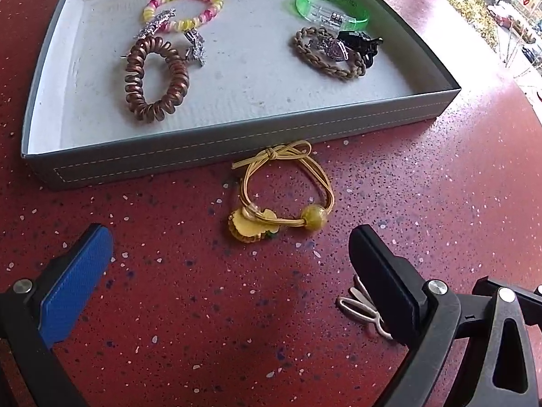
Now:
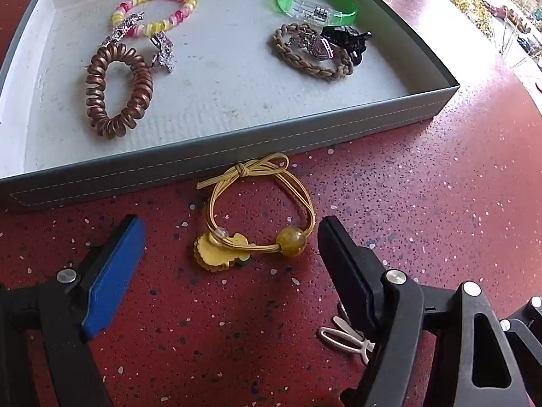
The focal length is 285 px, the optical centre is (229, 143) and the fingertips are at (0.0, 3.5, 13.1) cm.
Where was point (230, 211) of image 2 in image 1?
[260, 190]
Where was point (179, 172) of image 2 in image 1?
[213, 154]
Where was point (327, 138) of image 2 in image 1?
[343, 129]
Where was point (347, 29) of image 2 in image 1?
[360, 34]
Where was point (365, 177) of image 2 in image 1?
[376, 166]
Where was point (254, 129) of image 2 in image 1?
[279, 117]
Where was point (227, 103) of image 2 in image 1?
[255, 96]
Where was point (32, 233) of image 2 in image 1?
[69, 209]
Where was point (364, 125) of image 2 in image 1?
[375, 120]
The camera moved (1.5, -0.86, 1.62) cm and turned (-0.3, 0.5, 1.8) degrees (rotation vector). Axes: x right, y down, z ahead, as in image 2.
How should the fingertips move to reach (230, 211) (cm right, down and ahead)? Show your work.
Match in image 1: (260, 190)
Lens distortion: small
With the camera's turn undone = (260, 190) rotated by (0.3, -0.5, -1.8) degrees = (259, 187)
Parallax in x = 259 - 230 = 29 px
Pixels from centre = 259 - 229 = 30 px
Depth = (focal length · move right - pixels from centre · move ahead) / parallax = (285 · 1.5 - 30 · 1.62) / 29 = (427.5 - 48.6) / 29 = 378.9 / 29 = 13.1 cm
Right of the camera = (x - centre x) · depth / focal length = (230 - 229) · 13.1 / 285 = 0.0 cm
Down from the camera = (y - centre y) · depth / focal length = (211 - 143) · 13.1 / 285 = 3.1 cm
Offset = (right, down, depth) - fingertips = (0.0, 3.1, 13.1) - (0.0, 3.5, 13.1) = (0.0, -0.4, 0.0) cm
Between the fingers? yes
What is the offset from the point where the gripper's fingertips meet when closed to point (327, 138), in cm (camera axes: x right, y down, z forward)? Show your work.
Match in image 1: (343, 129)
Lens distortion: too large to triangulate
Estimated depth ≈ 14.4 cm
Right of the camera ≈ 5.1 cm
Down from the camera ≈ -0.3 cm
Offset = (right, down, depth) - fingertips = (5.1, -0.3, 14.4) - (0.0, 3.5, 13.1) = (5.1, -3.8, 1.3) cm
Between the fingers? no
